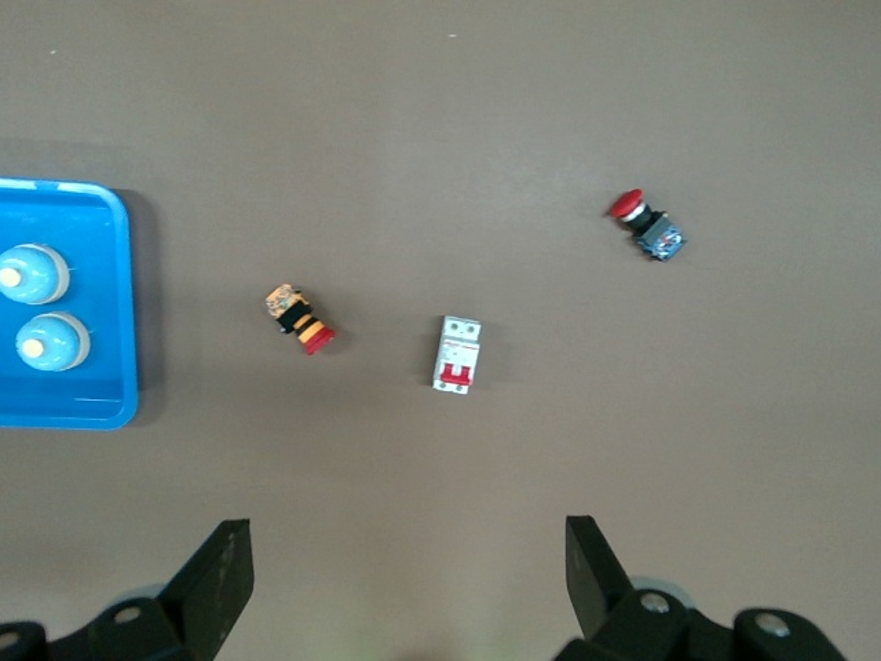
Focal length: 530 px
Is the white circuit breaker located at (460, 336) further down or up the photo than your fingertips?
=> Up
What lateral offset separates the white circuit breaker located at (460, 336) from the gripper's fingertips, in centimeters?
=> Right: 3.2 centimeters
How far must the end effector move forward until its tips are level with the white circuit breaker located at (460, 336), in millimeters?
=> 393 millimeters
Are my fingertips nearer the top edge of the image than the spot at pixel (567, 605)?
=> Yes
